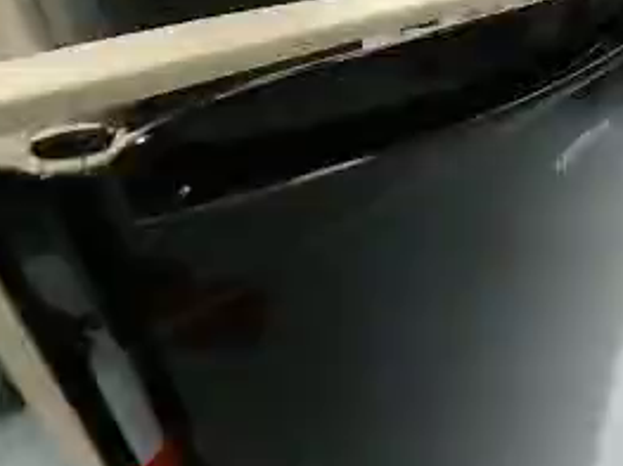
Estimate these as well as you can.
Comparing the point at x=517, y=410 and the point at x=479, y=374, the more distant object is the point at x=517, y=410.
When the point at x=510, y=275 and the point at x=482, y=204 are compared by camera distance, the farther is the point at x=510, y=275.
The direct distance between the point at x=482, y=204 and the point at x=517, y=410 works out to 16 centimetres.
